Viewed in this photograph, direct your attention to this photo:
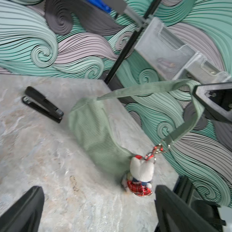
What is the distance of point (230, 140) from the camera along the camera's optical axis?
0.647 m

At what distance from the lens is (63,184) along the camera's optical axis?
0.345m

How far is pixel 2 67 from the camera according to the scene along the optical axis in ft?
1.459

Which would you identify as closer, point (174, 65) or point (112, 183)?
point (112, 183)

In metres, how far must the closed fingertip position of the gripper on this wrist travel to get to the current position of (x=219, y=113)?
0.243

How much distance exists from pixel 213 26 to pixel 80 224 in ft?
2.797

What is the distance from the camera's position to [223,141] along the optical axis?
65.8 centimetres

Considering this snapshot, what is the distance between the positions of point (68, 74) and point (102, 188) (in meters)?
0.564

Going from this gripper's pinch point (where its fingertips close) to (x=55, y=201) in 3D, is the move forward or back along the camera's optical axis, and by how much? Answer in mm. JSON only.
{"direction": "forward", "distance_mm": 215}

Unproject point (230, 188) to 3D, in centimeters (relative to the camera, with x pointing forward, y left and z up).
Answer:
(67.2, -52.0, -31.6)

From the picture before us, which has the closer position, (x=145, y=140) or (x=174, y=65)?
(x=174, y=65)

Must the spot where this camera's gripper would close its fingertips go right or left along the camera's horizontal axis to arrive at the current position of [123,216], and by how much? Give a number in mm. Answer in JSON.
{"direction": "right", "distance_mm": 32}

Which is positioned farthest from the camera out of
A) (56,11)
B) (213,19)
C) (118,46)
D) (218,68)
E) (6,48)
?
(118,46)

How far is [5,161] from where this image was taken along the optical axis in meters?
0.293

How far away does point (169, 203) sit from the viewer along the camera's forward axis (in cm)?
8.0

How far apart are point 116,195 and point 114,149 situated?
14.6 centimetres

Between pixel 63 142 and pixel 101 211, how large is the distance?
22.5cm

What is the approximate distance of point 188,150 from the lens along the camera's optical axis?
74.1cm

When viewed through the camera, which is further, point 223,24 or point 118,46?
point 118,46

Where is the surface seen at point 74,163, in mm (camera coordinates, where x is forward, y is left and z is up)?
(403, 135, -145)

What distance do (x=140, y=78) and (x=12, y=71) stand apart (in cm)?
67.2

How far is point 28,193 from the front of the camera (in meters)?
0.077

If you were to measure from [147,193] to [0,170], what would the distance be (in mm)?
397

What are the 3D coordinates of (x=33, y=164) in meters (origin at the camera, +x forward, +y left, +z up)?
(0.329, 0.227, -0.125)

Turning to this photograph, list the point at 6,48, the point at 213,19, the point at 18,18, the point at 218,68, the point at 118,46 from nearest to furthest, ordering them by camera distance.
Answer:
the point at 18,18 < the point at 6,48 < the point at 218,68 < the point at 213,19 < the point at 118,46

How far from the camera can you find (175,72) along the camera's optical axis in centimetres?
64.1

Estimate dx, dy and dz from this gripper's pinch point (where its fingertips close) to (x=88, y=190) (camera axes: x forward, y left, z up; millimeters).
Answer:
(285, 72, -157)
